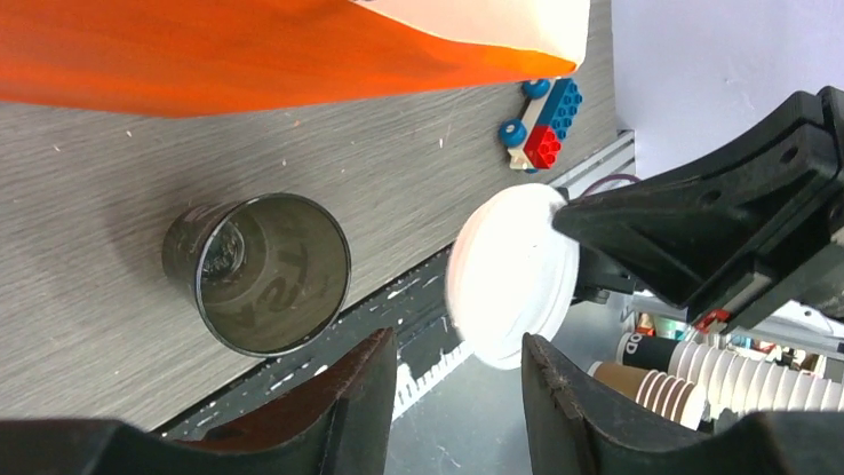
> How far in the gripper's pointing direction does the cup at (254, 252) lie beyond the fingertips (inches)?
5.9in
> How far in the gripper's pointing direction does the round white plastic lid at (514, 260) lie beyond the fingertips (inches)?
3.0in
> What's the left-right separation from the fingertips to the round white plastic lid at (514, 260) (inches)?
right: 1.0in
